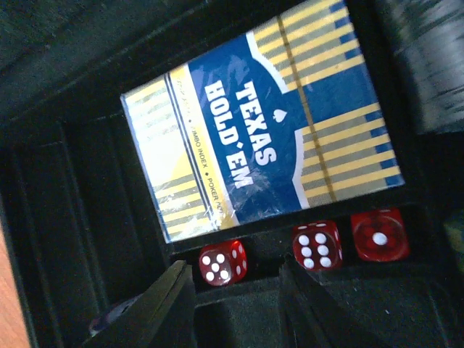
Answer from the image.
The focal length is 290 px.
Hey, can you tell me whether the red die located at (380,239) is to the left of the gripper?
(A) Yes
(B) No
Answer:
(B)
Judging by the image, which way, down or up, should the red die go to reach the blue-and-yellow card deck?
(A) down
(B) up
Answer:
(B)
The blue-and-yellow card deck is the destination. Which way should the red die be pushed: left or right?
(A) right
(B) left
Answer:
(B)
